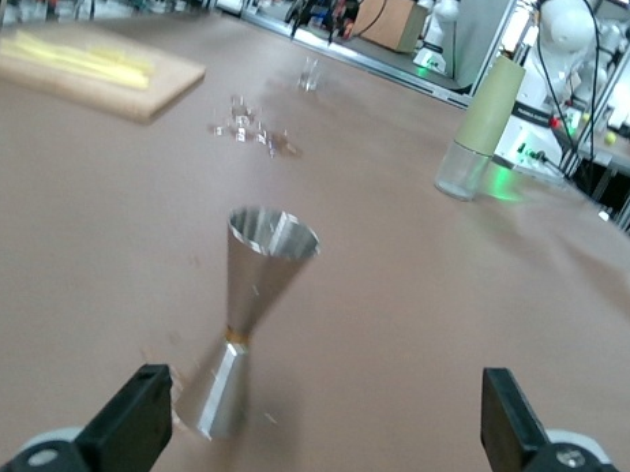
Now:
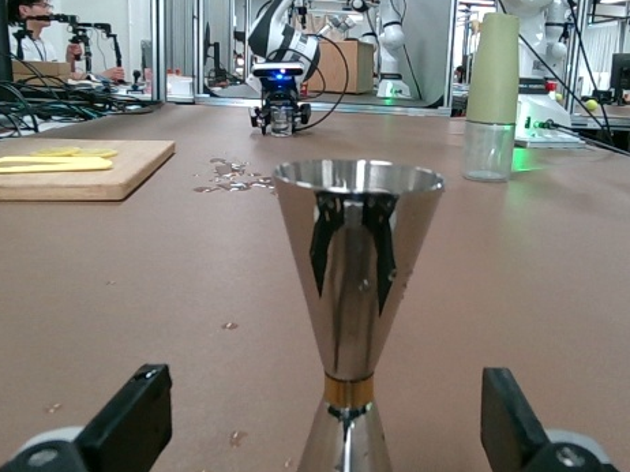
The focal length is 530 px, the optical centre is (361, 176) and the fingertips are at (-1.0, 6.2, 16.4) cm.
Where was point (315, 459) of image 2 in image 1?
[211, 365]
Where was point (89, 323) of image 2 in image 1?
[101, 229]
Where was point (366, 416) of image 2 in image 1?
[242, 352]
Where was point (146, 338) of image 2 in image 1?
[136, 252]
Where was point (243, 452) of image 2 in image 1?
[174, 347]
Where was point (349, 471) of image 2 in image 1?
[226, 380]
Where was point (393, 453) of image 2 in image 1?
[260, 379]
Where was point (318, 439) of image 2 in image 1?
[215, 355]
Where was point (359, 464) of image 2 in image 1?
[231, 378]
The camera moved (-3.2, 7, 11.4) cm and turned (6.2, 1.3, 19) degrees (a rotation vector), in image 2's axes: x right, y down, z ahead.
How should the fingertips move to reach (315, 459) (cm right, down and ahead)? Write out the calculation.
In image 1: (211, 365)
Lens distortion: small
Without the rotation = (211, 365) rotated by (-6.2, -1.3, -19) degrees = (274, 477)
Parallax in x = 274 - 315 = -41 px
Pixels from centre = 274 - 361 = -87 px
Depth = (focal length * move right - pixels from centre * move ahead) / parallax = (530 * (-3.2) - (-87) * 11.4) / (-41) = (-1696 - (-991.8)) / (-41) = -704.2 / (-41) = 17.2 cm
Right of the camera = (x - centre x) * depth / focal length = (315 - 361) * 17.2 / 530 = -1.5 cm
Down from the camera = (y - centre y) * depth / focal length = (459 - 176) * 17.2 / 530 = 9.2 cm
From the fingertips = (right, down, depth) - fingertips = (-1.5, 9.2, 17.2) - (-1.0, 6.2, 16.4) = (-0.5, 3.0, 0.8) cm
Between the fingers? no
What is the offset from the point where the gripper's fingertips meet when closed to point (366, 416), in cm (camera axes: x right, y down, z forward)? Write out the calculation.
In image 1: (242, 352)
Lens distortion: small
Without the rotation = (242, 352) rotated by (-6.2, -1.3, -19) degrees = (301, 452)
Parallax in x = 301 - 366 = -65 px
Pixels from centre = 301 - 361 = -60 px
Depth = (focal length * move right - pixels from centre * move ahead) / parallax = (530 * (-3.2) - (-60) * 11.4) / (-65) = (-1696 - (-684)) / (-65) = -1012 / (-65) = 15.6 cm
Right of the camera = (x - centre x) * depth / focal length = (366 - 361) * 15.6 / 530 = 0.1 cm
Down from the camera = (y - centre y) * depth / focal length = (416 - 176) * 15.6 / 530 = 7.1 cm
From the fingertips = (right, down, depth) - fingertips = (0.1, 7.1, 15.6) - (-1.0, 6.2, 16.4) = (1.1, 0.9, -0.8) cm
Between the fingers? yes
